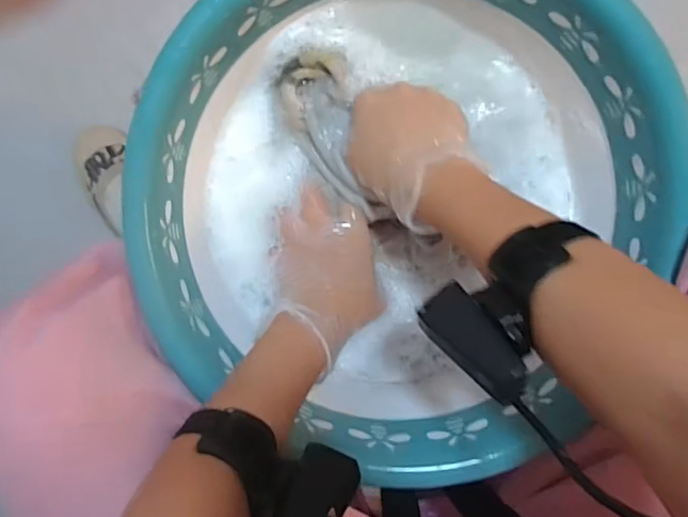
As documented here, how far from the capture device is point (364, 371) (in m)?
0.485

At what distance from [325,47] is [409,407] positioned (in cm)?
28.8

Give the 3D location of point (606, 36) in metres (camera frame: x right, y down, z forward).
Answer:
(0.167, -0.142, 0.400)

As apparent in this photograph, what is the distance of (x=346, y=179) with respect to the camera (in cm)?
46.7

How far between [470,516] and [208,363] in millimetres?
249

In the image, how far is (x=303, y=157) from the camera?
0.470 m

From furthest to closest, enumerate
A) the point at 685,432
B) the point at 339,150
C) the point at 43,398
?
the point at 339,150 → the point at 43,398 → the point at 685,432

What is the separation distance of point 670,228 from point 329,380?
0.871 ft

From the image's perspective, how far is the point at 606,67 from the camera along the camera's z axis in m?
0.415

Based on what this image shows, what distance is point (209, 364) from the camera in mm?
411

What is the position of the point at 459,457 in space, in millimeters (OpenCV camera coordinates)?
(79, 138, 418)

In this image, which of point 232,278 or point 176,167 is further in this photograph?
point 232,278

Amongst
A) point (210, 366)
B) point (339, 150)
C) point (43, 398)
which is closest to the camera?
point (43, 398)

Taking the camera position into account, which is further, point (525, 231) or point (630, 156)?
point (630, 156)

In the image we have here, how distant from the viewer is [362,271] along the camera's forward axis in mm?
469

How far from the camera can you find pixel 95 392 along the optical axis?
13.17 inches

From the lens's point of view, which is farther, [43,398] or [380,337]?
[380,337]

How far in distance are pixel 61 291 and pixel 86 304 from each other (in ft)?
0.070

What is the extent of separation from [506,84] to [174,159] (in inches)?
10.15

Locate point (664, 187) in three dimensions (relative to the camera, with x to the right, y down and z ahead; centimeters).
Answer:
(20.9, -4.6, 41.2)

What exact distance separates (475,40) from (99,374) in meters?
0.361

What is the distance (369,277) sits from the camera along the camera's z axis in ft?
1.537

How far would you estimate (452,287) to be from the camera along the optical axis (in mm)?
357
